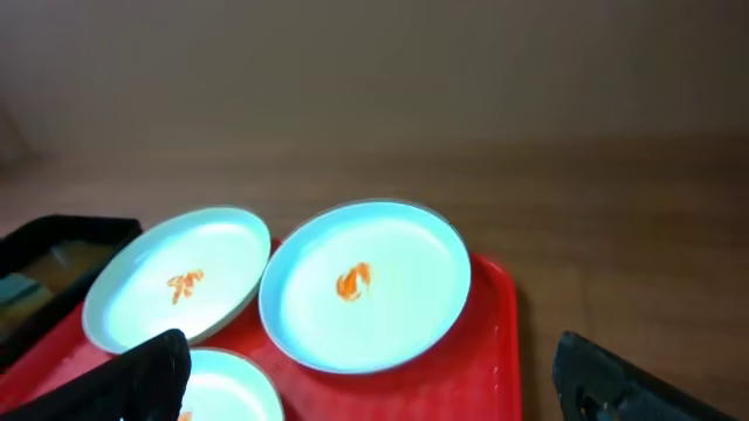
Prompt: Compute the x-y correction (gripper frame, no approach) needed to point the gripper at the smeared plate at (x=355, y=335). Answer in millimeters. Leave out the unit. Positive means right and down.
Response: [-14, 149]

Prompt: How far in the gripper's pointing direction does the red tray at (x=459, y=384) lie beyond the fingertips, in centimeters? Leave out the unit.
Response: 12.0

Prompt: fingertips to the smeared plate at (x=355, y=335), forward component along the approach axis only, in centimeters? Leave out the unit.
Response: 16.6

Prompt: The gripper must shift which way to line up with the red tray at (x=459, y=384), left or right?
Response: right

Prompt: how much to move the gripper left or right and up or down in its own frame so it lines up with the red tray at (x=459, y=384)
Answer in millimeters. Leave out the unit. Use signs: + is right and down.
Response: [62, 152]

